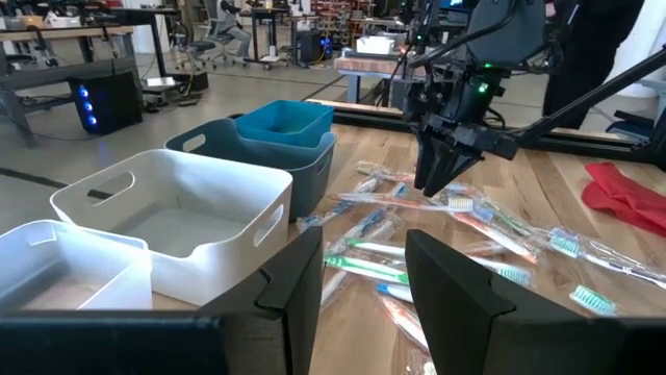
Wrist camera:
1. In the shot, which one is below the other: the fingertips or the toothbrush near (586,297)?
the toothbrush near (586,297)
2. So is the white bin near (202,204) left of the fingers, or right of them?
left
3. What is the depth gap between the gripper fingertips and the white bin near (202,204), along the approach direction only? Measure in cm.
29.7 centimeters
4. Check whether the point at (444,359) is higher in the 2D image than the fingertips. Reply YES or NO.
NO
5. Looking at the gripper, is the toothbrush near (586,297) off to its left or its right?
right
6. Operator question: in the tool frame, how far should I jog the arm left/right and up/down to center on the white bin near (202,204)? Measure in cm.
17.9 centimeters left, then 10.7 centimeters down
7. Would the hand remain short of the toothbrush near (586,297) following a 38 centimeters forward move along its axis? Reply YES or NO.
NO
